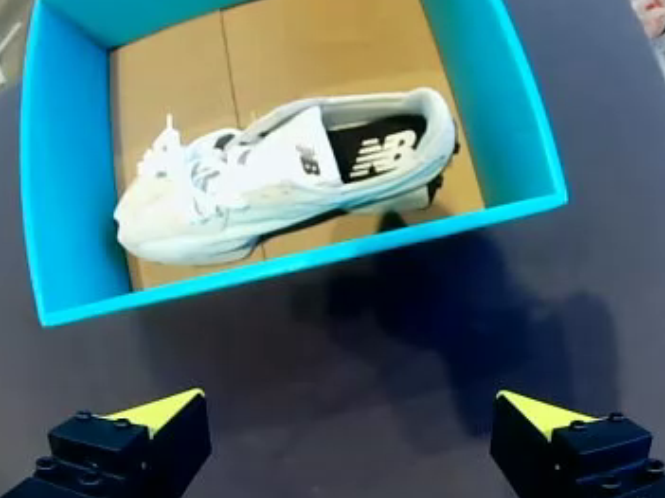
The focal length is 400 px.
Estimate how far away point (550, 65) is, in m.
0.36
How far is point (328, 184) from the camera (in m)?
0.26
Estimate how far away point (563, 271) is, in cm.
36.3
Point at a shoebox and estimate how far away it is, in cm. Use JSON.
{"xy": [146, 4], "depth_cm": 30.6}
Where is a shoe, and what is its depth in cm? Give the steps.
Location: (205, 199)
Edge pixels: (274, 111), (294, 228)
Apparent span = √((294 - 274)² + (228 - 111)²) = 119 px
Real span ≈ 8.5 cm
Depth = focal length · real span / apparent span = 400 · 8.5 / 119 = 28.6 cm
